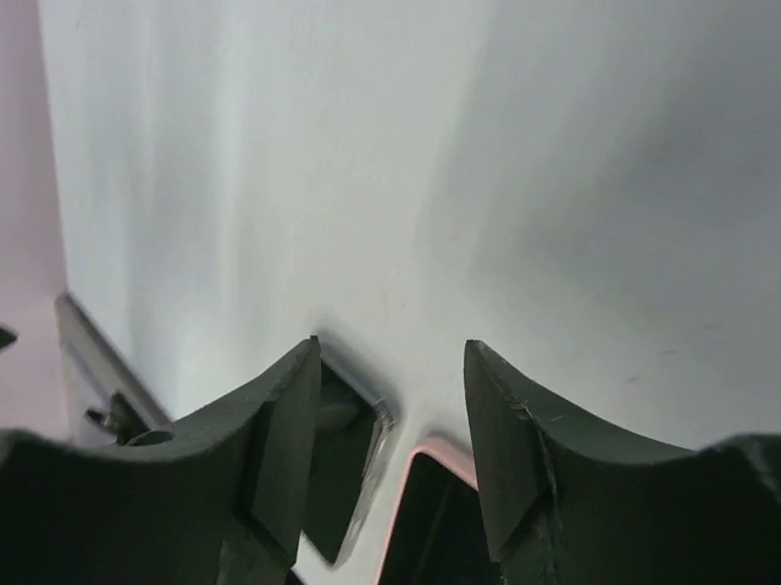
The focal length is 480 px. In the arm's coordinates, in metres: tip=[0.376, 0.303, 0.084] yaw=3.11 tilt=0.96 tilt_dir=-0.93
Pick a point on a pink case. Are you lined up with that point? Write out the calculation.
Pink case: pixel (427, 489)
Where the gripper would land if lowered vertically: (499, 312)
Error right in the image ≈ -0.033 m
Error up in the image ≈ -0.093 m
Image right, in the arm's axes = (cos(yaw), sin(yaw)) = (cos(3.11), sin(3.11)) = (-1.000, 0.032)
Image up, in the arm's axes = (-sin(yaw), cos(yaw)) = (-0.032, -1.000)
Move = error right * image right + error up * image up = -0.033 * (-1.000, 0.032) + (-0.093) * (-0.032, -1.000) = (0.036, 0.092) m
Target = tip + move = (0.376, 0.303) + (0.036, 0.092) = (0.412, 0.395) m
Distance to move = sqrt(0.036^2 + 0.092^2) = 0.099 m
Lined up (within 0.02 m)? 0.099 >= 0.02, so no
